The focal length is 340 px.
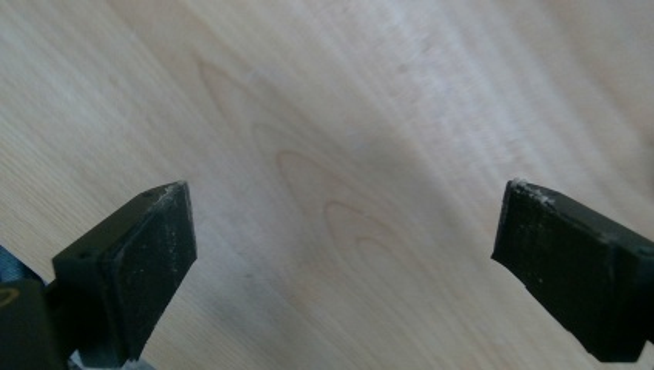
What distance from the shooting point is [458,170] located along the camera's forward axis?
14.1cm

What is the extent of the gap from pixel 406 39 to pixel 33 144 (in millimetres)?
161

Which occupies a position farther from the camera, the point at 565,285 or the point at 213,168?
the point at 213,168

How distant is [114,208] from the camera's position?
0.487ft

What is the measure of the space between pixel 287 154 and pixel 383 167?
0.133ft

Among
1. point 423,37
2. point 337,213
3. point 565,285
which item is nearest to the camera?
point 565,285

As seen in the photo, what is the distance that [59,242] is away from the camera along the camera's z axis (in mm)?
156

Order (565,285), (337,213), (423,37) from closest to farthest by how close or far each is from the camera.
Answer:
(565,285)
(423,37)
(337,213)

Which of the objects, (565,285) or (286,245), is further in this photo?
(286,245)

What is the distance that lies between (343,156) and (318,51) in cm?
4.2

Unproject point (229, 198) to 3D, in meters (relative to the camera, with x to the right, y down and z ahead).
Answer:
(-0.043, 0.006, 0.147)

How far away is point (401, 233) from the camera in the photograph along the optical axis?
5.87 inches

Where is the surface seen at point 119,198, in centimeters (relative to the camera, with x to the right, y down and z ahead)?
(-9.2, 0.6, 14.8)

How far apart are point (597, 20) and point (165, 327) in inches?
9.02

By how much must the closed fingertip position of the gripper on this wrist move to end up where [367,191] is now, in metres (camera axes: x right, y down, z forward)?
(0.009, -0.003, 0.032)

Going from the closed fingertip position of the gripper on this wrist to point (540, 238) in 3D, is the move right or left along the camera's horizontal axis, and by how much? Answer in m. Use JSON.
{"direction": "right", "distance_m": 0.038}

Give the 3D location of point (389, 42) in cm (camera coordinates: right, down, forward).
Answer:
(2.4, -5.4, 12.8)

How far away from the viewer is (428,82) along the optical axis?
0.132 m

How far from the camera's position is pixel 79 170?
14.5 cm

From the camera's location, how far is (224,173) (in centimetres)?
14.4

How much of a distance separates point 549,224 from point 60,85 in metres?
0.175

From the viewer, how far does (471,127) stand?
13.6 cm

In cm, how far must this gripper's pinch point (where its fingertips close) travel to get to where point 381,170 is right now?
3.5

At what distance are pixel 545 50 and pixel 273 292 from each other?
0.502ft

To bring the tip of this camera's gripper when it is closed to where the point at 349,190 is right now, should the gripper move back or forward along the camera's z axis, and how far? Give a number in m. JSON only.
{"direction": "forward", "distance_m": 0.032}

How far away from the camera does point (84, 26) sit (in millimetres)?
129

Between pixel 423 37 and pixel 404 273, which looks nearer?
pixel 423 37
